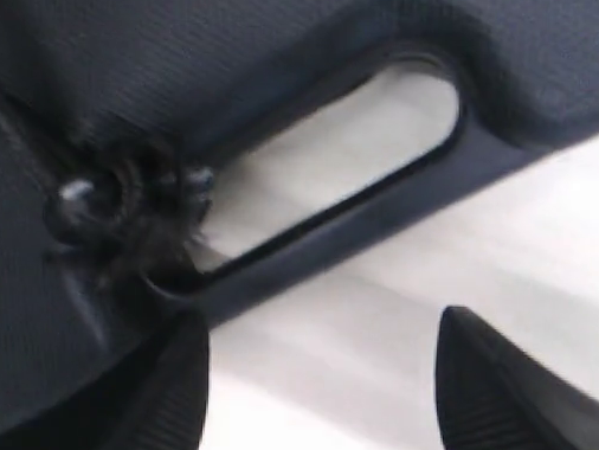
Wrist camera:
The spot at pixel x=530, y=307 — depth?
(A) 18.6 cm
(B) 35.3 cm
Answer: (A)
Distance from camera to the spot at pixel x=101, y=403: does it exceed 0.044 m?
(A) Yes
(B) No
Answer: (A)
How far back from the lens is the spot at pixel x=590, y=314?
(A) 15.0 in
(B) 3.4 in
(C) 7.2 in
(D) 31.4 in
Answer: (C)
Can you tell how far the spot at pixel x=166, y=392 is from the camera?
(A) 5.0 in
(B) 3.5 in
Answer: (B)
